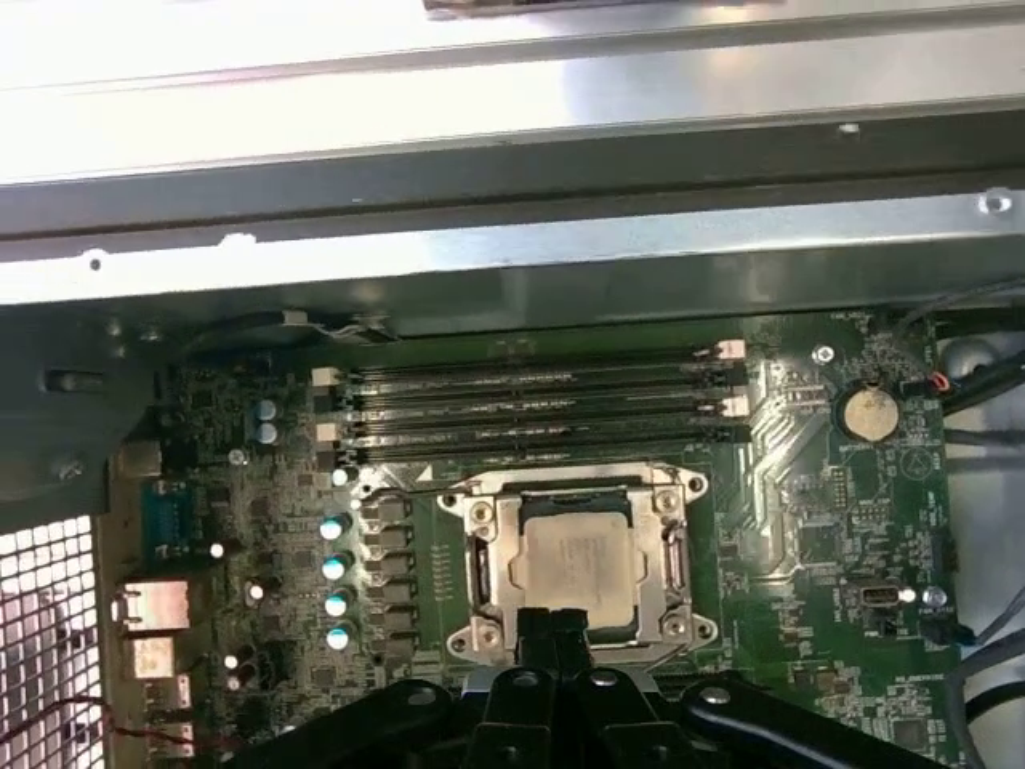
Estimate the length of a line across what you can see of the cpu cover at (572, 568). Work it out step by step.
True size ≈ 8.2 cm
Endpoints: (466, 575), (687, 561)
Size in pixels = √((687 - 466)² + (575 - 561)²) = 221 px
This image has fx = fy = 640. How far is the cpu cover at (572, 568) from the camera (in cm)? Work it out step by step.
Distance = focal length × true size / size in pixels = 640 × 8.2 / 221 = 23.7 cm
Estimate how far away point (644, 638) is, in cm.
23.5
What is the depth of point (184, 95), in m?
0.28
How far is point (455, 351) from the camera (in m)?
0.24
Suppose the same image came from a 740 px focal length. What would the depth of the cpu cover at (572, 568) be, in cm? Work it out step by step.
Distance = focal length × true size / size in pixels = 740 × 8.2 / 221 = 27.5 cm
